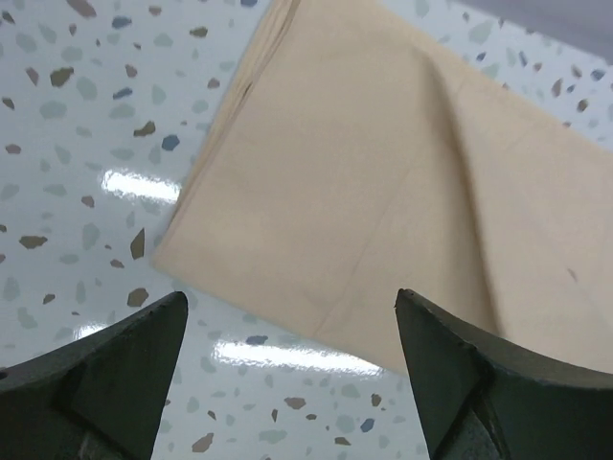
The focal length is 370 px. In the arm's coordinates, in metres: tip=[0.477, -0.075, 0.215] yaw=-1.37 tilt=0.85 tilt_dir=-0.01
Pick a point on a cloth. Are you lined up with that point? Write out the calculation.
Cloth: pixel (367, 168)
Going straight down, the gripper lands at: (251, 256)
Offset right in the picture ≈ 0.110 m
Offset up in the picture ≈ 0.084 m
Picture right, in the arm's axes = (cos(yaw), sin(yaw)) = (cos(-1.37), sin(-1.37)) = (0.199, -0.980)
Picture up, in the arm's axes = (-sin(yaw), cos(yaw)) = (0.980, 0.199)
Move = offset right · picture right + offset up · picture up = 0.110 · (0.199, -0.980) + 0.084 · (0.980, 0.199) = (0.104, -0.091) m
New position = tip + move = (0.477, -0.075) + (0.104, -0.091) = (0.581, -0.166) m
Distance to move = √(0.104² + (-0.091)²) = 0.138 m
Lined up (within 0.02 m)? 0.138 ≥ 0.02, so no
